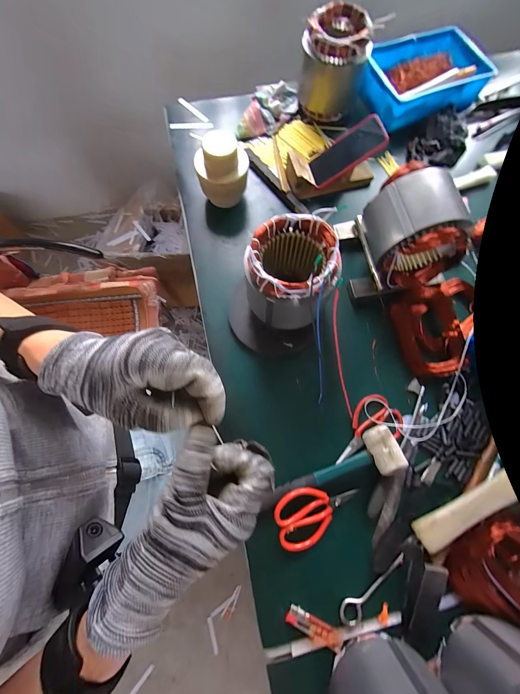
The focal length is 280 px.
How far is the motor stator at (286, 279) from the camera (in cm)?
50.0
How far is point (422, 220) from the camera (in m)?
0.440
